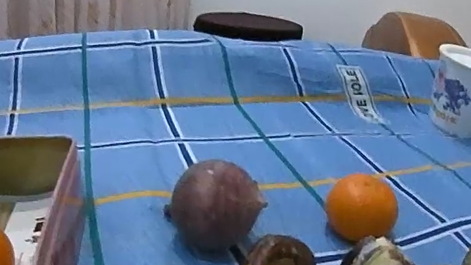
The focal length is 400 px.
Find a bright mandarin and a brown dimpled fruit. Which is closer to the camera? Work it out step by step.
Bright mandarin: pixel (362, 207), depth ~ 23.9 cm
Brown dimpled fruit: pixel (282, 256), depth ~ 18.7 cm
Depths: 18.7 < 23.9
Closer: brown dimpled fruit
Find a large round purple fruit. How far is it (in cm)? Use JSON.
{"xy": [215, 205], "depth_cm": 20.1}
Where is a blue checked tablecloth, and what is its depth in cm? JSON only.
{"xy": [295, 134], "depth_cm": 37.7}
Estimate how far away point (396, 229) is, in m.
0.267
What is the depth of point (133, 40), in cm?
39.9
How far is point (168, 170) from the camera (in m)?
0.286
